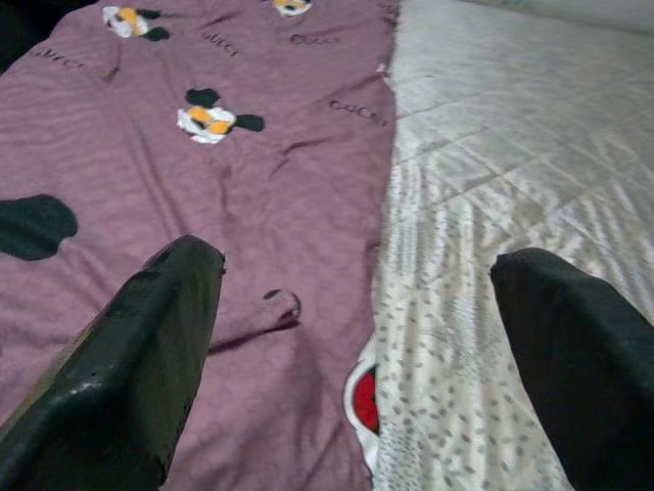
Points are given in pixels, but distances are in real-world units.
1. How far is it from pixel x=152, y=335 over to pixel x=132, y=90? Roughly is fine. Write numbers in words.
Sixty-nine centimetres
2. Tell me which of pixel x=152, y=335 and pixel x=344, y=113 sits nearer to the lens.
Pixel x=152, y=335
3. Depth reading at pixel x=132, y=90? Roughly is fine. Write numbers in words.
Sixty-five centimetres
